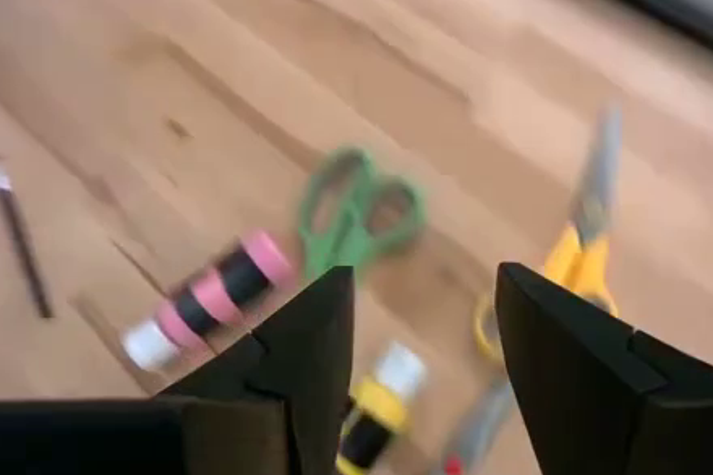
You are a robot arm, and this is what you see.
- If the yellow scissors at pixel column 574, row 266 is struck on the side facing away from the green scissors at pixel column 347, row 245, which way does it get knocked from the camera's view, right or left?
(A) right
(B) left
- (B) left
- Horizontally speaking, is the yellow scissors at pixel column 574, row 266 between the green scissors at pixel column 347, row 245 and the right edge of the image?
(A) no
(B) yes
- (B) yes
